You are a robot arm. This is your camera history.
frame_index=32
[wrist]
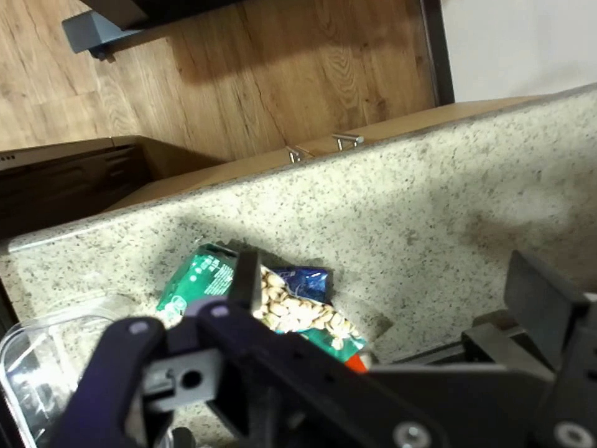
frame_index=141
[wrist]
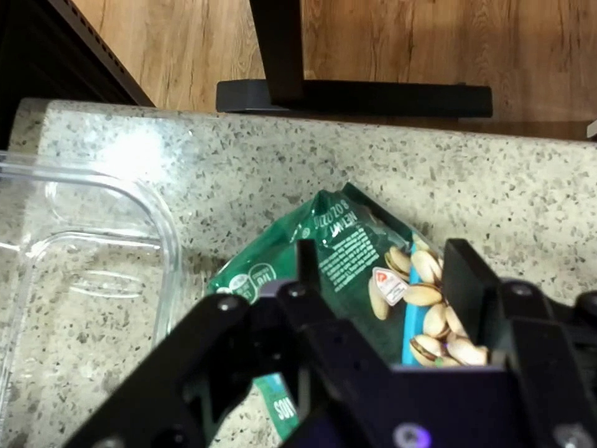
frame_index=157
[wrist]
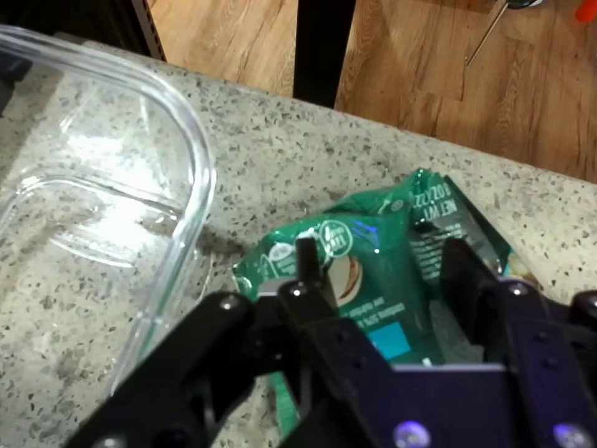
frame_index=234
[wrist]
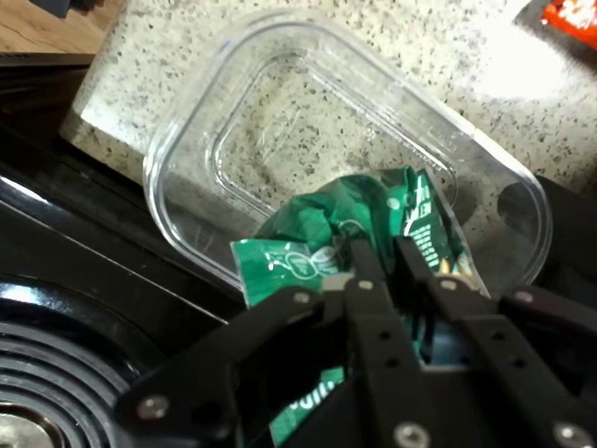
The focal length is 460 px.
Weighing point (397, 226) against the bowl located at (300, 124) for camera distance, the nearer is point (397, 226).
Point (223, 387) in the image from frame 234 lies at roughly 9.1 cm from the camera.
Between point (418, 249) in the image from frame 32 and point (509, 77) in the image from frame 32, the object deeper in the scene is point (509, 77) in the image from frame 32.
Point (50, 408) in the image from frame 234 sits 27.3 cm from the camera.
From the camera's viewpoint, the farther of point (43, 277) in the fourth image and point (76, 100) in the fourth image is point (76, 100) in the fourth image.
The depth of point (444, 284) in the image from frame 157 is 16.5 cm.
